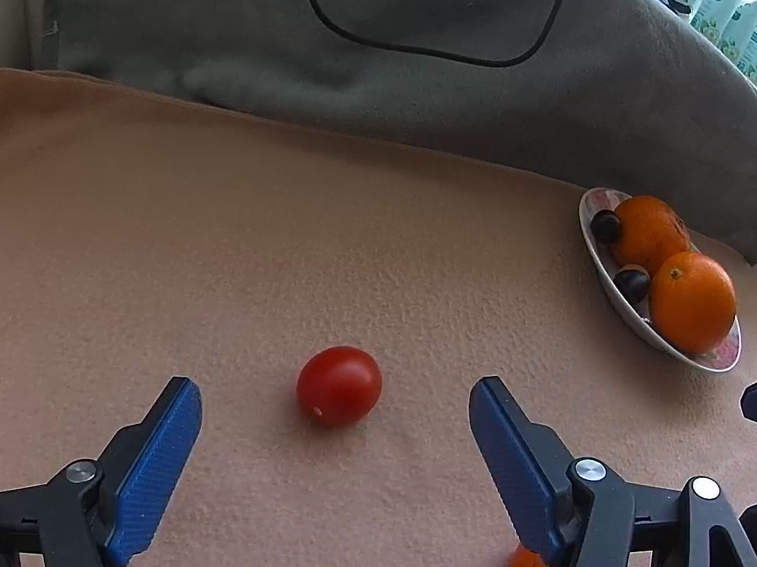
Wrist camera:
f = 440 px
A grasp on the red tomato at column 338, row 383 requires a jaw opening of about 3.0 cm.
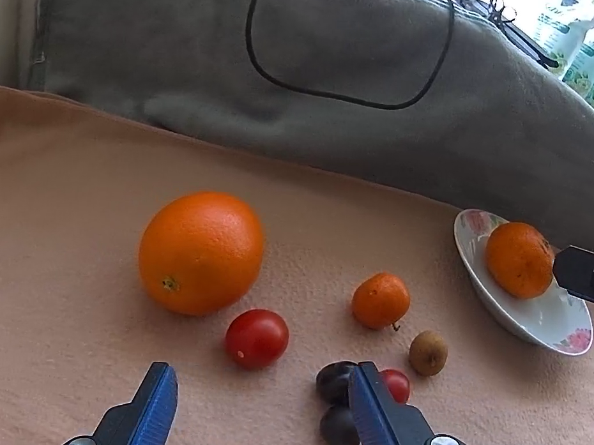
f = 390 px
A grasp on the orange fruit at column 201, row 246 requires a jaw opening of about 6.5 cm.
